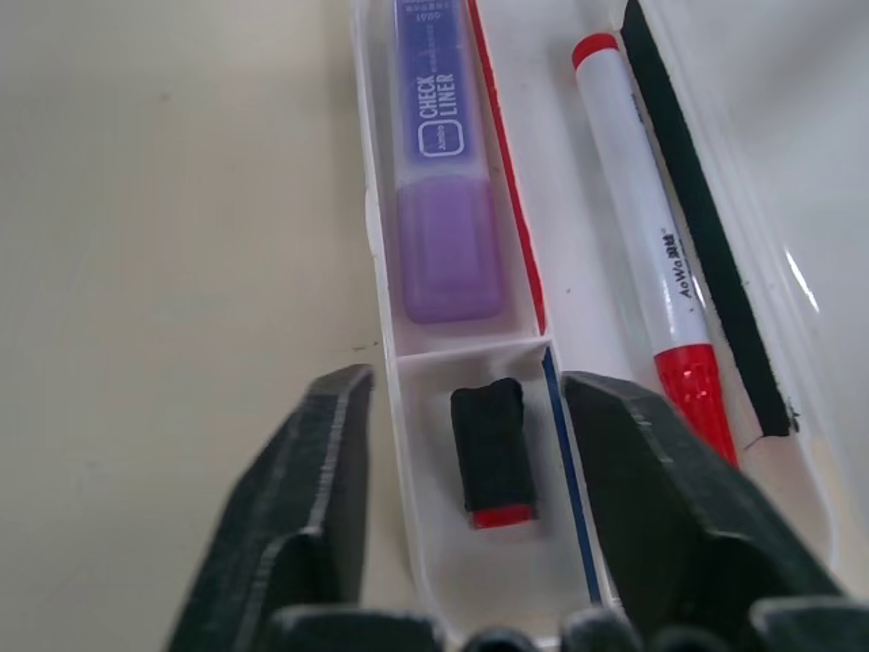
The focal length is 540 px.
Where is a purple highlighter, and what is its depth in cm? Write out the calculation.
Position in the image: (448, 238)
Endpoints: (395, 163), (485, 155)
Apparent span = sqrt((485 - 395)^2 + (163 - 155)^2) = 90 px
Actual span: about 2.3 cm
Distance from the camera = focal length * actual span / apparent span = 540 * 2.3 / 90 = 13.8 cm
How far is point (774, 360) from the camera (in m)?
0.12
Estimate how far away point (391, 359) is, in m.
0.13
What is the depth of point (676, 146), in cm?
14.2
